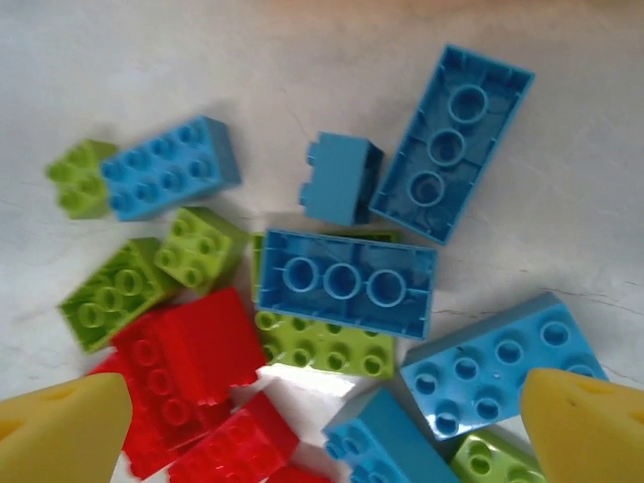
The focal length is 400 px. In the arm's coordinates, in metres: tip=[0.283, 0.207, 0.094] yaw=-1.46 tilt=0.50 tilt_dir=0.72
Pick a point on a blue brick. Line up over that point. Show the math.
Blue brick: pixel (347, 283)
Going straight down, the gripper lands at: (364, 336)
Error right in the image ~ -0.007 m
Error up in the image ~ 0.017 m
Image right, in the arm's axes = (cos(yaw), sin(yaw)) = (cos(-1.46), sin(-1.46)) = (0.111, -0.994)
Image up, in the arm's axes = (-sin(yaw), cos(yaw)) = (0.994, 0.111)
Move = error right * image right + error up * image up = -0.007 * (0.111, -0.994) + 0.017 * (0.994, 0.111) = (0.016, 0.009) m
New position = tip + move = (0.283, 0.207) + (0.016, 0.009) = (0.299, 0.216) m
Length of the move = sqrt(0.016**2 + 0.009**2) = 0.018 m
Already lined up (within 0.02 m)? 0.018 < 0.02, so yes
